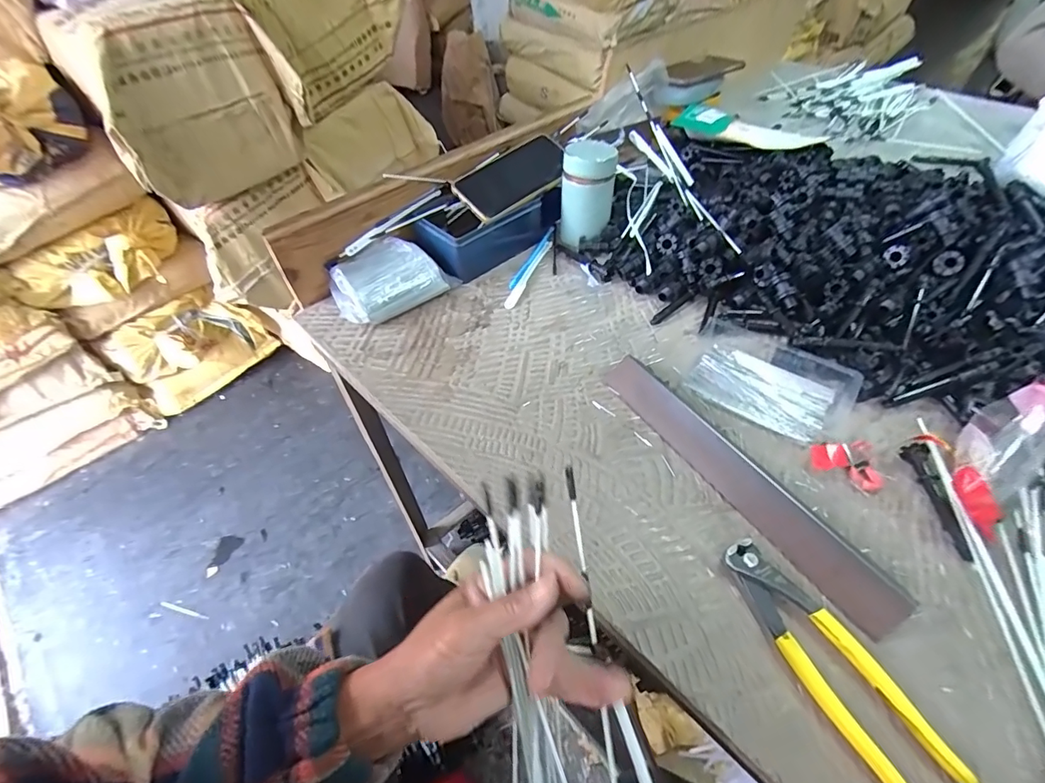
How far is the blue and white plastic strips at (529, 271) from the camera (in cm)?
60.4
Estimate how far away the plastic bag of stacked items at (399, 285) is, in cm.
56.3
